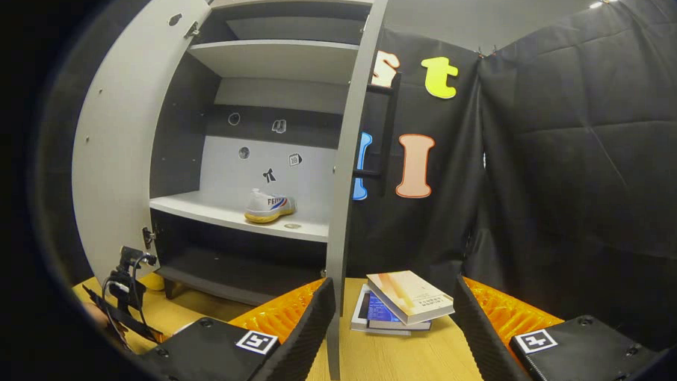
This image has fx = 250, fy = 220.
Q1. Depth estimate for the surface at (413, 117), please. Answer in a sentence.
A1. In camera coordinates, the surface at (413, 117) has a depth of 102.3 cm.

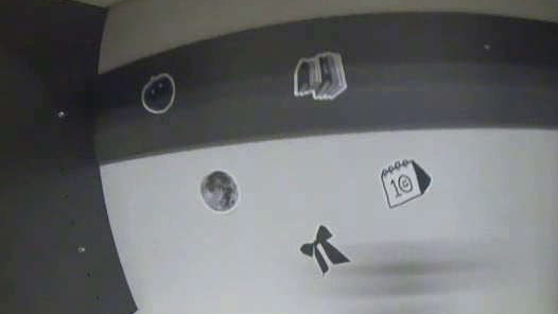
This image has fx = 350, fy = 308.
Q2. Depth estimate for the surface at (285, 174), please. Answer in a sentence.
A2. In camera coordinates, the surface at (285, 174) has a depth of 29.7 cm.

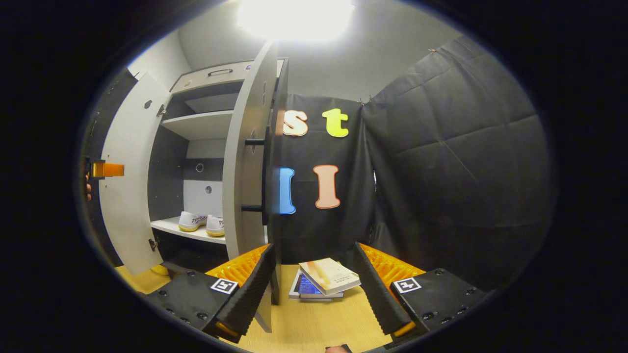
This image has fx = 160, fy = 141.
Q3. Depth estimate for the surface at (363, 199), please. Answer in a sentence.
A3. In camera coordinates, the surface at (363, 199) has a depth of 105.7 cm.

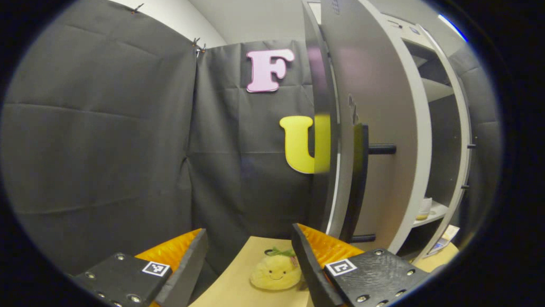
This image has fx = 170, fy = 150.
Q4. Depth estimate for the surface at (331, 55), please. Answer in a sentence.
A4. In camera coordinates, the surface at (331, 55) has a depth of 33.9 cm.

